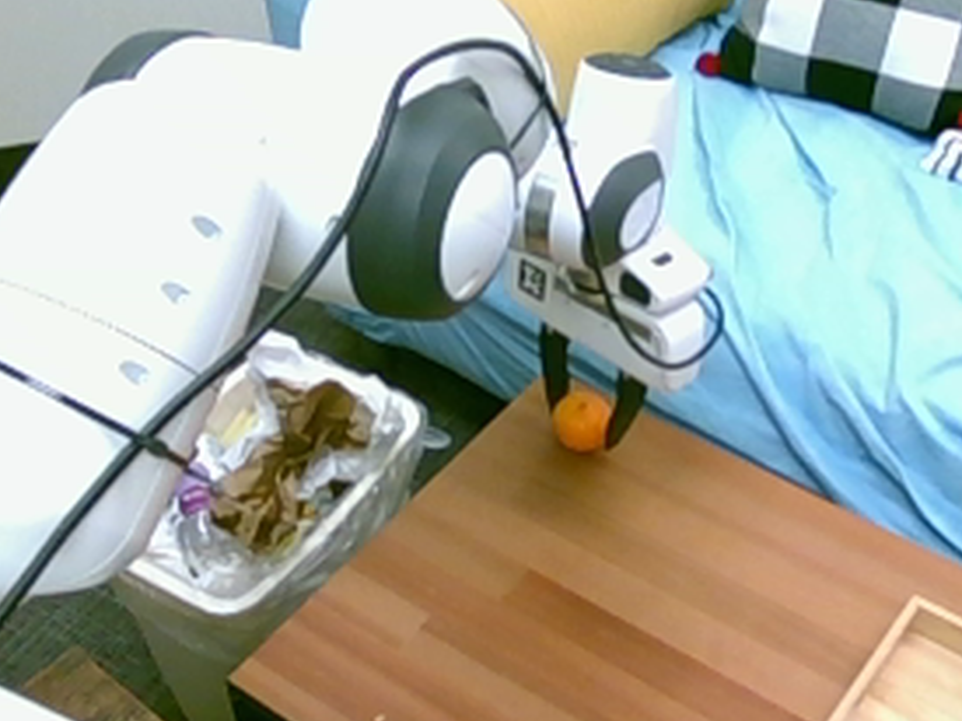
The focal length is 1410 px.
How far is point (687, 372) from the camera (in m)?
1.160
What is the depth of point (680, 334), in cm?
113.0
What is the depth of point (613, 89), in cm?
102.7
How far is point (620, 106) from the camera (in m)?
1.024
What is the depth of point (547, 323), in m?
1.244
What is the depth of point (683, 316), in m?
1.131
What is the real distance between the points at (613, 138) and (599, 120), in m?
0.018
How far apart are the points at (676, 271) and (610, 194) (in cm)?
14.7
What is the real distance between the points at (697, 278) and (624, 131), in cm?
15.5
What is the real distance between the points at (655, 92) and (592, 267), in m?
0.140
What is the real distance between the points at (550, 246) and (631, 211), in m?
0.063
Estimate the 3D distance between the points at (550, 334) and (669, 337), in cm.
15.5
